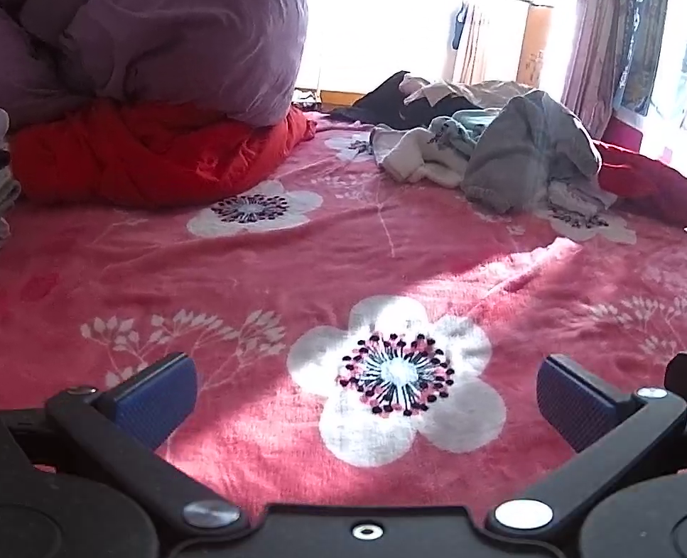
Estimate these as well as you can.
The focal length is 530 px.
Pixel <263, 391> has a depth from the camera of 47.0 centimeters.
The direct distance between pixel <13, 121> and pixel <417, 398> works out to 71.1 centimeters.
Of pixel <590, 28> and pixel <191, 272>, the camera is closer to pixel <191, 272>.
